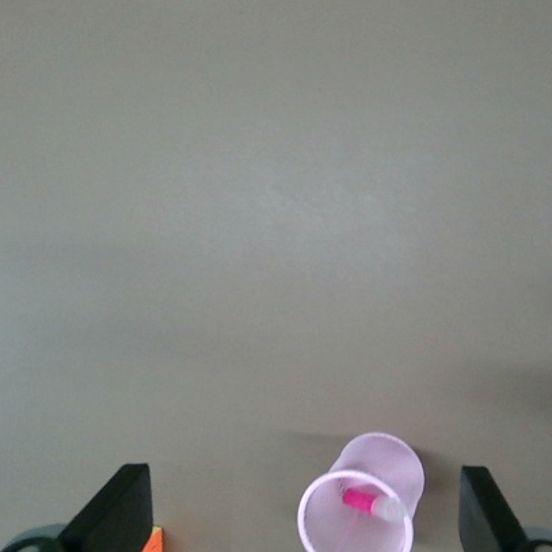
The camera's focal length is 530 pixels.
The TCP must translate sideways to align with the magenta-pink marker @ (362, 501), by 3.1 cm right.
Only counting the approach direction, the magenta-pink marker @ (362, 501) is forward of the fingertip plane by 29.6 cm.
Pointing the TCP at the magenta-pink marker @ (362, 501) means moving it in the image down.
